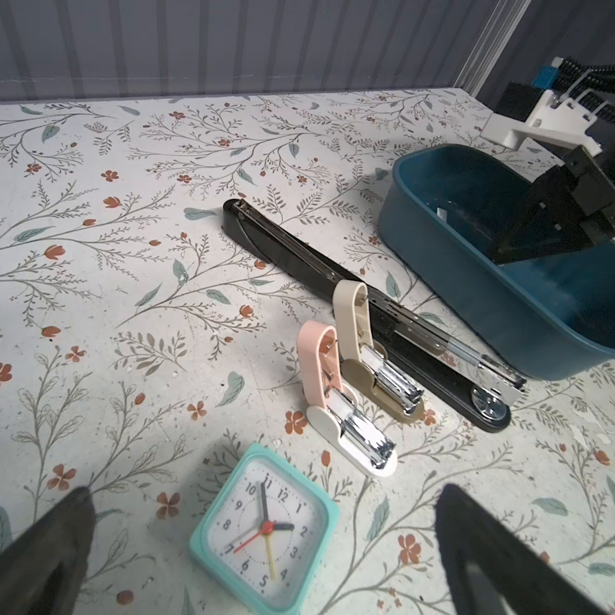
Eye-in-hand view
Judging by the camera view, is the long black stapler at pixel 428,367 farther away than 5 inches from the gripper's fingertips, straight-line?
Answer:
yes
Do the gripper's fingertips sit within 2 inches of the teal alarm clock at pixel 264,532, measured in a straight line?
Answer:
no
